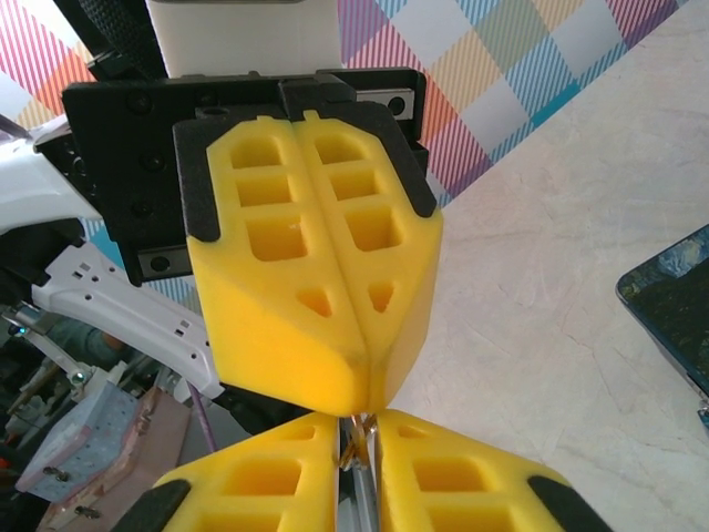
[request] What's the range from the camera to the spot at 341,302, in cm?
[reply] Approx. 7 centimeters.
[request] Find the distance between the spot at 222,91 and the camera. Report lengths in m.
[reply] Approx. 0.11 meters.
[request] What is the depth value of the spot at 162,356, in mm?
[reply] Approx. 418 millimeters.
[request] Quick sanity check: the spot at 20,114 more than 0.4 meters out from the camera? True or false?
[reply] True.
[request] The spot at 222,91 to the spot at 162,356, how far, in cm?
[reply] Approx. 36 centimeters.
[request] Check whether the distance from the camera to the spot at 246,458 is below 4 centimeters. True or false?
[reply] False.
